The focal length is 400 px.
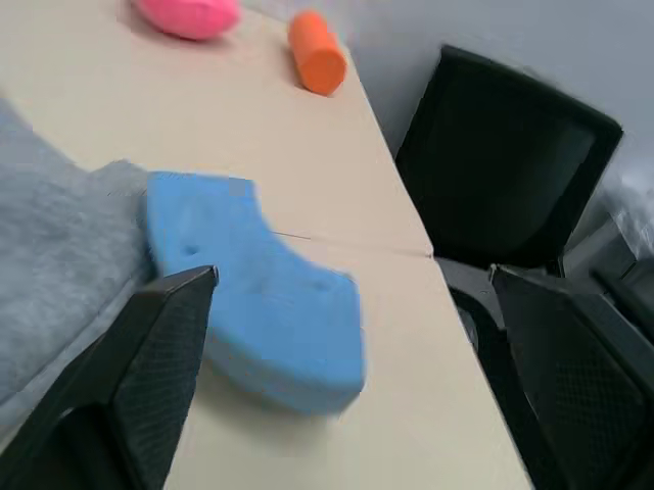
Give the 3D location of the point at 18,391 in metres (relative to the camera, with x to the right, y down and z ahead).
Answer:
(-0.084, 0.041, 0.111)

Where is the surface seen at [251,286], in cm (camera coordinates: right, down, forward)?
(-2.8, 1.7, 16.4)

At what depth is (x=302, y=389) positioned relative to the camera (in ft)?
0.491

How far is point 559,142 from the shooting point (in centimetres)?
79.4

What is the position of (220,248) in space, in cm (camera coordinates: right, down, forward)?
(-4.3, 0.2, 17.0)

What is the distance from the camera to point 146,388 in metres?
0.063

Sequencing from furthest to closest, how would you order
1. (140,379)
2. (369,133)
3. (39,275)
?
1. (369,133)
2. (39,275)
3. (140,379)

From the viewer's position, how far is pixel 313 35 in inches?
17.51

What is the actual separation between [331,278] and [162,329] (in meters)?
0.125

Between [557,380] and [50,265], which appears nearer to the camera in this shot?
[557,380]

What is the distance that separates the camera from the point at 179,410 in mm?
78

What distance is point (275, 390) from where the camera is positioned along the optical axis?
152mm

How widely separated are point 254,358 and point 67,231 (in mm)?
83

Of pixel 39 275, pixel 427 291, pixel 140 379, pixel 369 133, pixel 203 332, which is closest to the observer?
pixel 140 379

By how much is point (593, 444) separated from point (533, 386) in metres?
0.018

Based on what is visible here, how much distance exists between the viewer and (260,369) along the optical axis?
5.72 inches

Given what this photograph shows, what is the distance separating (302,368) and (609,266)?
0.979 meters

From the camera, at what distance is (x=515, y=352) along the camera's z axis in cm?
9.1

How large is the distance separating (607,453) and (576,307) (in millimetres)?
23

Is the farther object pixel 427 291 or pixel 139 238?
pixel 427 291

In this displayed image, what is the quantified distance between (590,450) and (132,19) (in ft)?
1.627

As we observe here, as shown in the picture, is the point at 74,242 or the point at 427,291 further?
the point at 427,291

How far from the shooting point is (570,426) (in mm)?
70
